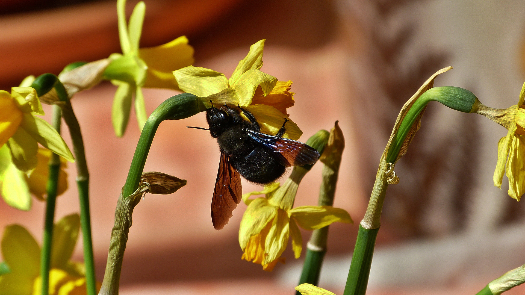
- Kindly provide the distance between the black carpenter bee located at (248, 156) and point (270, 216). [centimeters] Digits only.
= 1.7
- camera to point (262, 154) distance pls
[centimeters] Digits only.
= 12.8
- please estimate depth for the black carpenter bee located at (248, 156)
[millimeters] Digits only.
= 130
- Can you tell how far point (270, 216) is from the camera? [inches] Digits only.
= 4.7
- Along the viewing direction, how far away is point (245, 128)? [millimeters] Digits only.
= 128
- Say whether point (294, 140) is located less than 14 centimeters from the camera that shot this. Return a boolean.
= true
